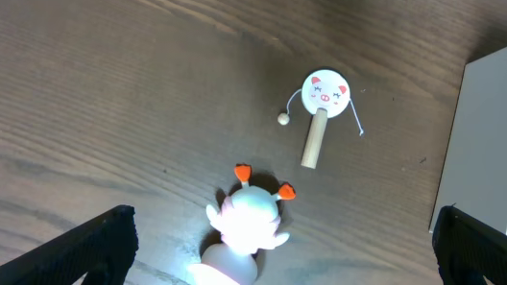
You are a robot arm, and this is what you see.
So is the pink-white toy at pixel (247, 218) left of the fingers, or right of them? Left.
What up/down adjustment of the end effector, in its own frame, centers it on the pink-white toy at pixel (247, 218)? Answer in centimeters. Down by 12.7 centimeters.
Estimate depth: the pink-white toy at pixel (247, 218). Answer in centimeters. About 26.8 centimeters.
